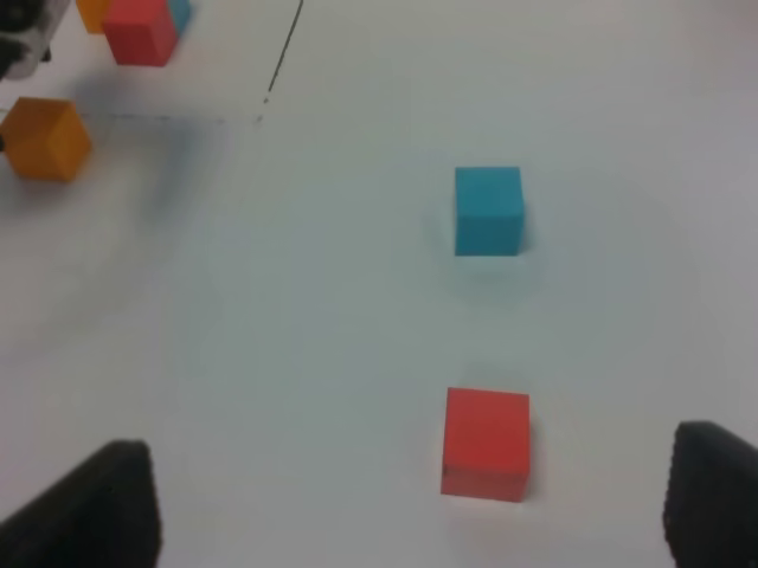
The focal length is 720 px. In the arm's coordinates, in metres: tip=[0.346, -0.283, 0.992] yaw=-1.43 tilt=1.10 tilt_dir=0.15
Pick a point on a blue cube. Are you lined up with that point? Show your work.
Blue cube: pixel (488, 192)
Where the gripper would land, going straight down: below the picture
Offset right in the picture ≈ 0.070 m
Offset up in the picture ≈ 0.267 m
Picture right, in the arm's axes = (cos(yaw), sin(yaw)) = (cos(-1.43), sin(-1.43)) = (0.140, -0.990)
Picture up, in the arm's axes = (-sin(yaw), cos(yaw)) = (0.990, 0.140)
Move = offset right · picture right + offset up · picture up = 0.070 · (0.140, -0.990) + 0.267 · (0.990, 0.140) = (0.274, -0.032) m
Goal = tip + move = (0.346, -0.283) + (0.274, -0.032) = (0.620, -0.315) m
Distance to move = √(0.274² + (-0.032)²) = 0.276 m
Lined up (within 0.02 m)? 0.276 ≥ 0.02, so no
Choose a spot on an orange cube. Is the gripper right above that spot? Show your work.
Orange cube: pixel (43, 133)
Where the gripper would land, going straight down: below the picture
Offset right in the picture ≈ -0.209 m
Offset up in the picture ≈ 0.324 m
Picture right, in the arm's axes = (cos(yaw), sin(yaw)) = (cos(-1.43), sin(-1.43)) = (0.140, -0.990)
Picture up, in the arm's axes = (-sin(yaw), cos(yaw)) = (0.990, 0.140)
Move = offset right · picture right + offset up · picture up = -0.209 · (0.140, -0.990) + 0.324 · (0.990, 0.140) = (0.291, 0.252) m
Goal = tip + move = (0.346, -0.283) + (0.291, 0.252) = (0.637, -0.031) m
Distance to move = √(0.291² + 0.252²) = 0.385 m
Lined up (within 0.02 m)? 0.385 ≥ 0.02, so no
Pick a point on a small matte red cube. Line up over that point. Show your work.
Small matte red cube: pixel (486, 456)
Where the gripper would land, going straight down: below the picture
Offset right in the picture ≈ 0.049 m
Offset up in the picture ≈ 0.098 m
Picture right, in the arm's axes = (cos(yaw), sin(yaw)) = (cos(-1.43), sin(-1.43)) = (0.140, -0.990)
Picture up, in the arm's axes = (-sin(yaw), cos(yaw)) = (0.990, 0.140)
Move = offset right · picture right + offset up · picture up = 0.049 · (0.140, -0.990) + 0.098 · (0.990, 0.140) = (0.104, -0.035) m
Goal = tip + move = (0.346, -0.283) + (0.104, -0.035) = (0.450, -0.318) m
Distance to move = √(0.104² + (-0.035)²) = 0.110 m
Already lined up (within 0.02 m)? 0.110 ≥ 0.02, so no
